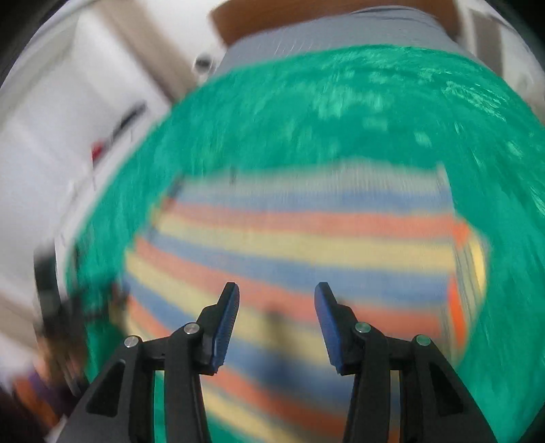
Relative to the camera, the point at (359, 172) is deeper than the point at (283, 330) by 1.9 in.
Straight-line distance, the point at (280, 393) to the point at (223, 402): 2.3 in.
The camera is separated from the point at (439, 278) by 5.1 in.
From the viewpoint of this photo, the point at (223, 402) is 5.7 in away.
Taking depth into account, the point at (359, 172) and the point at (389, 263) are 4.3 in apart.
